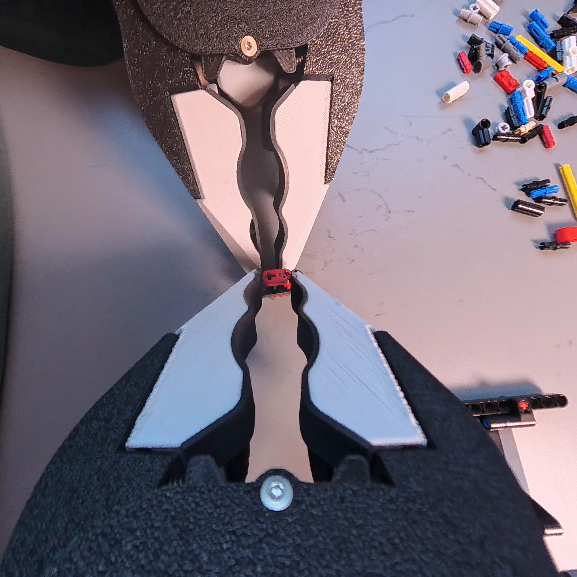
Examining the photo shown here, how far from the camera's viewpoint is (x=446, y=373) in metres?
0.18

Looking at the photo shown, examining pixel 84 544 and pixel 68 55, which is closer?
pixel 84 544

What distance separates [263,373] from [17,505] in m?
0.16

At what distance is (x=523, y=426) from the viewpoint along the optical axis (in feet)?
0.52

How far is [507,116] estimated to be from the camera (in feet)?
0.70

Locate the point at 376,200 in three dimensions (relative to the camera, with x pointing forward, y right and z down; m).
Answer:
(0.199, 0.057, -0.057)

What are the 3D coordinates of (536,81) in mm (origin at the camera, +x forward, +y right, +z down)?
(219, 173, -143)

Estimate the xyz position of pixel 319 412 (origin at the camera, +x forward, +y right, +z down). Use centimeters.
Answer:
(6.9, 0.7, 3.0)

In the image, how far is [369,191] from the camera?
0.20 meters

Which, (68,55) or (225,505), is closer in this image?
(225,505)

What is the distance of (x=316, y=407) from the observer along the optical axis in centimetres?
7.0

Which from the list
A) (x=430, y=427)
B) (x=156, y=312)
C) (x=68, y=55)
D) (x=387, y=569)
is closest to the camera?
(x=387, y=569)

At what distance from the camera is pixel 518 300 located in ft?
0.61

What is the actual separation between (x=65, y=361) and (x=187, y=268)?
93 millimetres

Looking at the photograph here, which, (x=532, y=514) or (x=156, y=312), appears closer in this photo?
(x=532, y=514)

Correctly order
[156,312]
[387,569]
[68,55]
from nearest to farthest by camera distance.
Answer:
[387,569] → [156,312] → [68,55]

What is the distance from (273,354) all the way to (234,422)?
0.11 metres

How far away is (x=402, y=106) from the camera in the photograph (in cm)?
21.4

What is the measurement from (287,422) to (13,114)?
279 mm

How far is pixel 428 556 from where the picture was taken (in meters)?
0.04

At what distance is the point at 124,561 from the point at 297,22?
0.509 ft

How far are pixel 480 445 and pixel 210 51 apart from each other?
0.480 feet

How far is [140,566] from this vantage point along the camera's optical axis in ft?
0.13
